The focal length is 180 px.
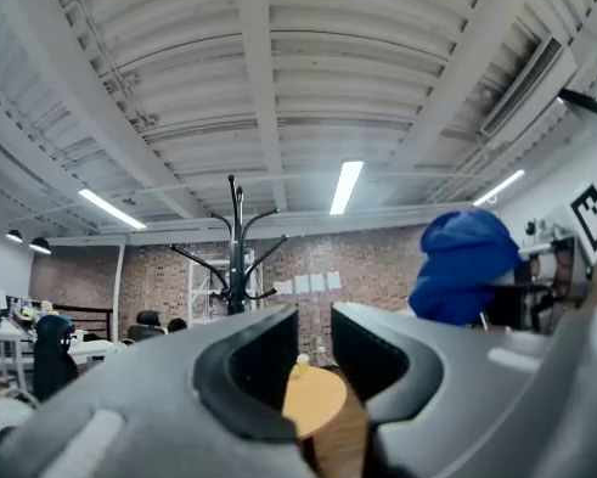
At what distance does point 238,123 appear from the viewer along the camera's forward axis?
150.5cm

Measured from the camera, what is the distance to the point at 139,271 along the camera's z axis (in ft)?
9.475

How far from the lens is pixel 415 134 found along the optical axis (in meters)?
1.553

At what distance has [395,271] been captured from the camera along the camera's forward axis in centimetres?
293.4

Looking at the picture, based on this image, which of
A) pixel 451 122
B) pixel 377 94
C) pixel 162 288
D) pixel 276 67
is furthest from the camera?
pixel 162 288

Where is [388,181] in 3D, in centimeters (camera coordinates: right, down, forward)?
(127.2, -78.8, 232.6)

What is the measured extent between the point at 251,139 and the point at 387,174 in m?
1.609

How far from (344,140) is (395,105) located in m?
0.654

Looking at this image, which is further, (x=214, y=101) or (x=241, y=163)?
(x=241, y=163)

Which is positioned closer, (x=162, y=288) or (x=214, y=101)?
(x=214, y=101)

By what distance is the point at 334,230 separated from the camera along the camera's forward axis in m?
3.131

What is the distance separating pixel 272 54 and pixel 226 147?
1124 mm

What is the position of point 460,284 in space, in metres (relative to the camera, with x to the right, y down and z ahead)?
(0.128, 0.040, 0.117)

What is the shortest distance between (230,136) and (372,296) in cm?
299.0

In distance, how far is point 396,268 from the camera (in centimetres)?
295.2

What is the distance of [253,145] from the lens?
180.7 cm

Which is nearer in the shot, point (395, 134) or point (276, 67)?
point (276, 67)

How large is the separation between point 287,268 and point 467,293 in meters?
2.904

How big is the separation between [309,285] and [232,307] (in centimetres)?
246.2

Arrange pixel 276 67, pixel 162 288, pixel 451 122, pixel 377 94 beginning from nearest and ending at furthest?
pixel 276 67, pixel 377 94, pixel 451 122, pixel 162 288

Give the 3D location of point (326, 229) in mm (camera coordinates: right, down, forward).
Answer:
(483, -164, 3131)

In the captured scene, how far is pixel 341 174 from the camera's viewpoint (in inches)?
60.76

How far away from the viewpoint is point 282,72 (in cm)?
106.7
